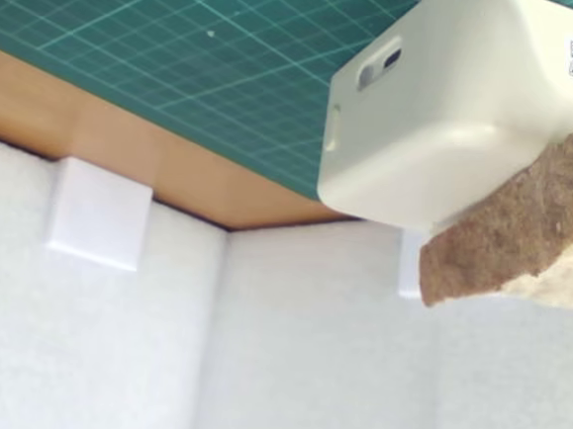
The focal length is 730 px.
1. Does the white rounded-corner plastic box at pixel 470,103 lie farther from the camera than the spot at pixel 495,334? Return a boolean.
false
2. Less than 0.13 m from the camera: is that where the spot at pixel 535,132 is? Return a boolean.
false
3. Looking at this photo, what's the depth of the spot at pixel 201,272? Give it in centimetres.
From the lens, the spot at pixel 201,272 is about 59.5 cm away.
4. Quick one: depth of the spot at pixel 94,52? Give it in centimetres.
The distance between the lens and the spot at pixel 94,52 is 34.8 cm.
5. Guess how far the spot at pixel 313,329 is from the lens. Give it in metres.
From where the picture was taken, the spot at pixel 313,329 is about 0.534 m away.
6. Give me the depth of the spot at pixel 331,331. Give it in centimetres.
The camera sees the spot at pixel 331,331 at a depth of 52.3 cm.
